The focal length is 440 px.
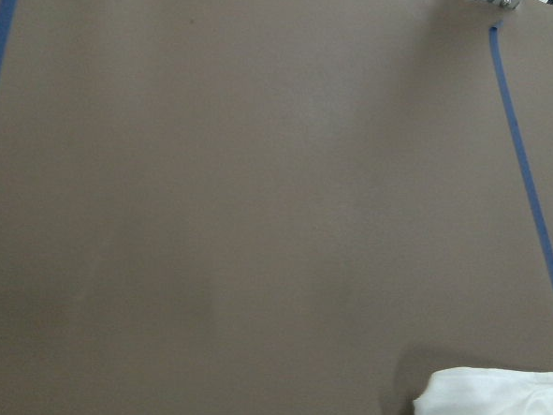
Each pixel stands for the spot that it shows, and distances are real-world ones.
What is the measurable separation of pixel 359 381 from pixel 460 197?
0.539ft

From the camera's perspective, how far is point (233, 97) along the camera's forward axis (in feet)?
1.048

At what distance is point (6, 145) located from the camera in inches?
10.41

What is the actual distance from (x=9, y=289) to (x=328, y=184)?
20.7 cm

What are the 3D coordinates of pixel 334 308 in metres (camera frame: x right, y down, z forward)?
(0.037, 0.065, 0.277)

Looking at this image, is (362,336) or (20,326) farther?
(362,336)

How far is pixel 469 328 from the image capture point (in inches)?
11.63

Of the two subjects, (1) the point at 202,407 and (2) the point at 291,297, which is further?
(2) the point at 291,297

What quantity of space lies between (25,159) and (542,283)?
0.368m

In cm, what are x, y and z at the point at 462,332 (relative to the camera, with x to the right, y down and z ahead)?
(12.6, 8.4, 29.3)

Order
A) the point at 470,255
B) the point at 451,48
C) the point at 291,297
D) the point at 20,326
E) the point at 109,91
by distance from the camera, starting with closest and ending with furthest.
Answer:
the point at 20,326, the point at 291,297, the point at 109,91, the point at 470,255, the point at 451,48

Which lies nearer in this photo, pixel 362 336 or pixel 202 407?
pixel 202 407

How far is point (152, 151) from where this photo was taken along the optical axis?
0.288 metres

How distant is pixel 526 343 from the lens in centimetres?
30.2

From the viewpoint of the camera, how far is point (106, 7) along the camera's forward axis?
32.0 cm

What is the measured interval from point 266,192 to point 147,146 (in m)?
0.084

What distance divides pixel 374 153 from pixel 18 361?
0.265 meters

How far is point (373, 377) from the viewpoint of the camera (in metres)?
0.266

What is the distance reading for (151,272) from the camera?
258 millimetres

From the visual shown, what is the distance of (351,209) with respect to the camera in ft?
1.012

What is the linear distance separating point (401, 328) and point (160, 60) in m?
0.250

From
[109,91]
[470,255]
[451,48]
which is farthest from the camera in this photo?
[451,48]

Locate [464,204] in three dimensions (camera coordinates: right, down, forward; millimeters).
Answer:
(145, -2, 335)
